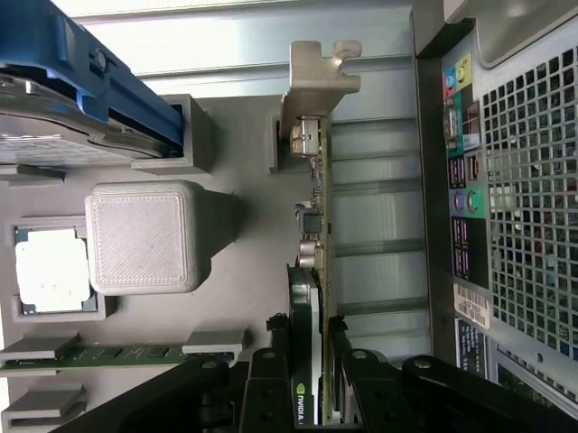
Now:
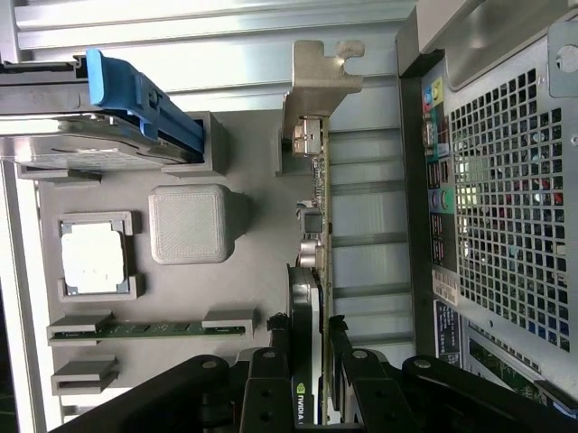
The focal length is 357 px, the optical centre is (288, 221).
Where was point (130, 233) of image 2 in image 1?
hidden
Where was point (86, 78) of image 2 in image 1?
out of view
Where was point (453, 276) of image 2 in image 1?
[483, 293]
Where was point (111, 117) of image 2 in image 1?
[27, 82]
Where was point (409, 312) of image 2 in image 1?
[426, 332]
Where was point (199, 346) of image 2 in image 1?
hidden
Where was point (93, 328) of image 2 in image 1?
[52, 355]
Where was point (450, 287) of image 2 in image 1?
[478, 306]
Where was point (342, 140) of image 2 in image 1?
[347, 132]
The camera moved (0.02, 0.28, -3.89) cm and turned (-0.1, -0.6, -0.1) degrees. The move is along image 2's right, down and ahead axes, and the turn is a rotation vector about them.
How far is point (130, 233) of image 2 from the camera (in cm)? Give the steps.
In image 1: hidden, so can't triangulate
Depth ≈ 25.7 cm
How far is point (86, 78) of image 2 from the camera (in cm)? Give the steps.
In image 1: out of view, so can't triangulate
Depth ≈ 11.5 cm
